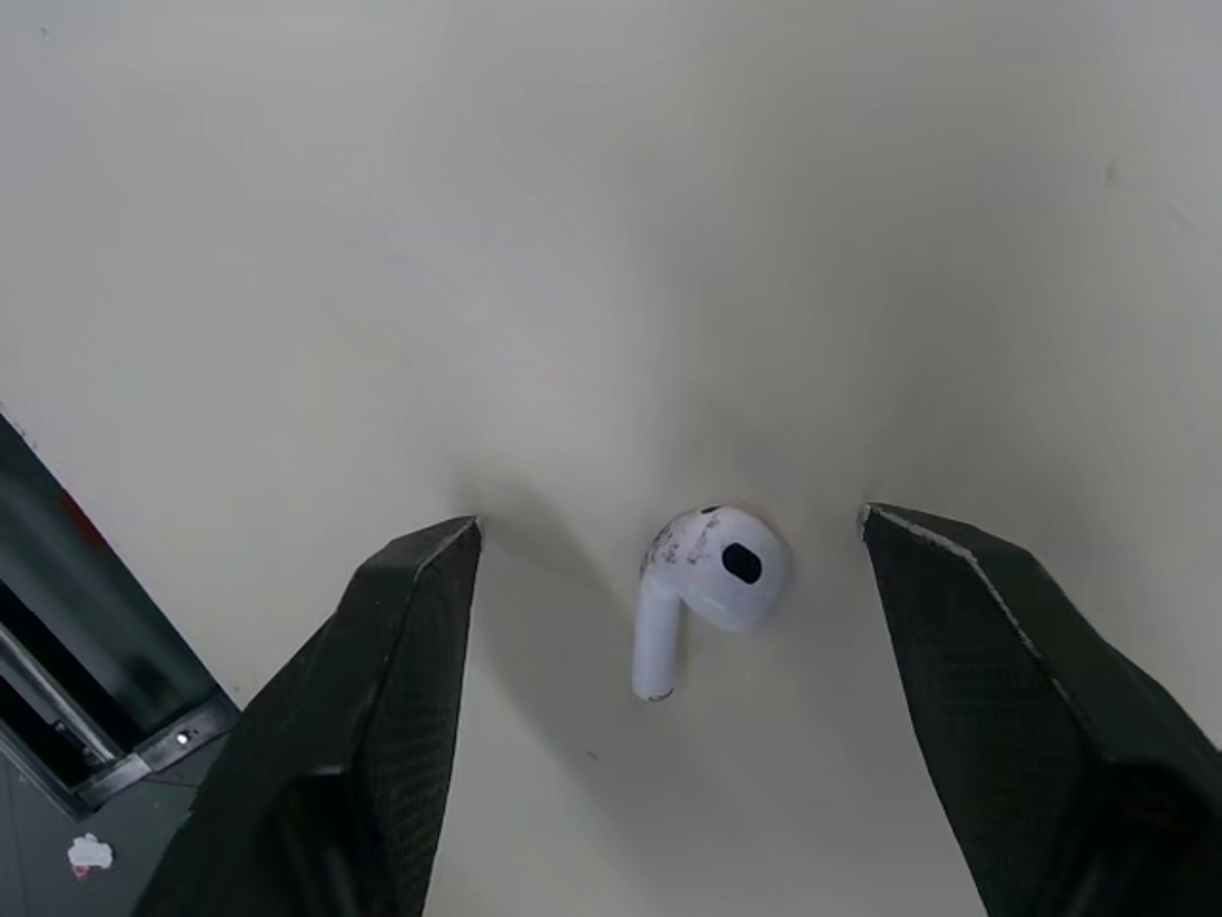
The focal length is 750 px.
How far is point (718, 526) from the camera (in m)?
0.098
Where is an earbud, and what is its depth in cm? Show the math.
Location: (715, 562)
Endpoints: (636, 635), (768, 529)
Apparent size = √((768 - 636)² + (635 - 529)²) = 169 px
Real size ≈ 2.3 cm
Depth = focal length × real size / apparent size = 750 × 2.3 / 169 = 10.2 cm
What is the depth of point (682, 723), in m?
0.109
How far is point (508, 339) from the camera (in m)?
0.098
